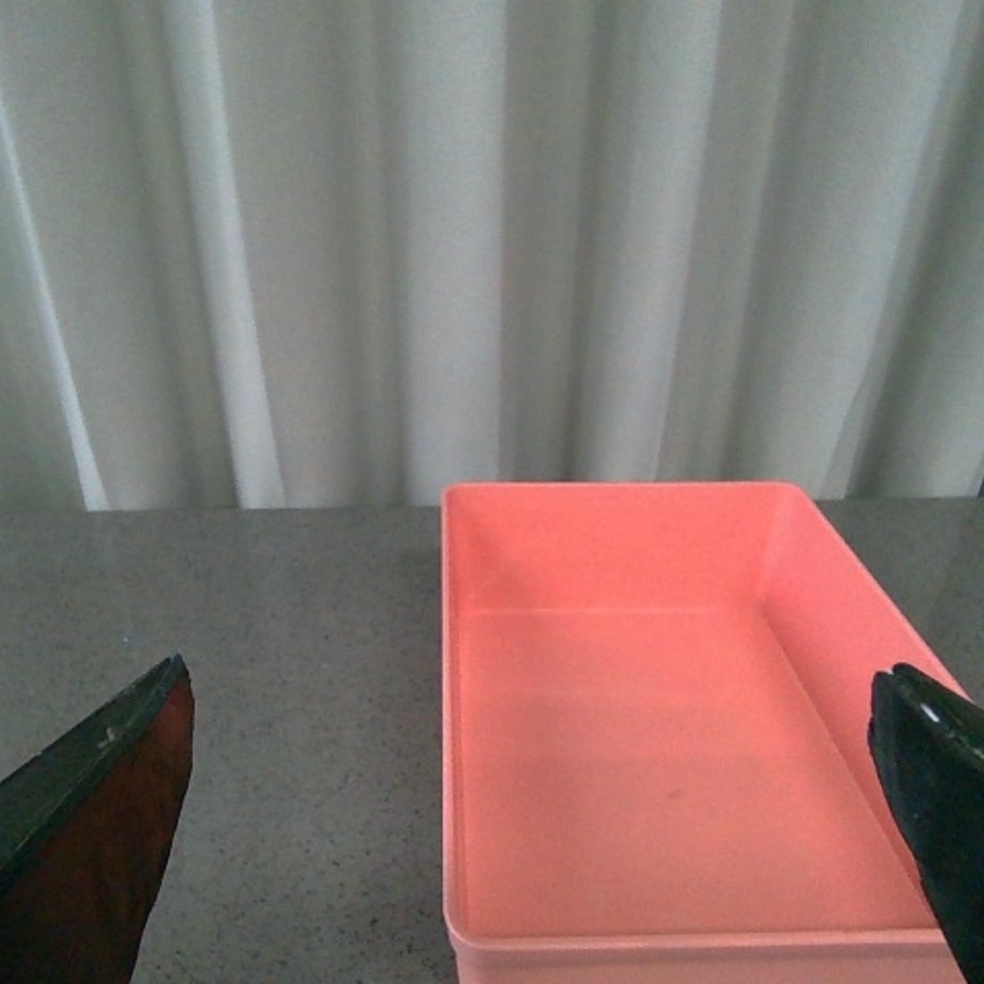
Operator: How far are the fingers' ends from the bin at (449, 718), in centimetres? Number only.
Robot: 26.5
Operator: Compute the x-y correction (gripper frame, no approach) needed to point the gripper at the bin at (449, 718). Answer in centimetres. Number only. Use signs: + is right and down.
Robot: (-0.8, 19.0)
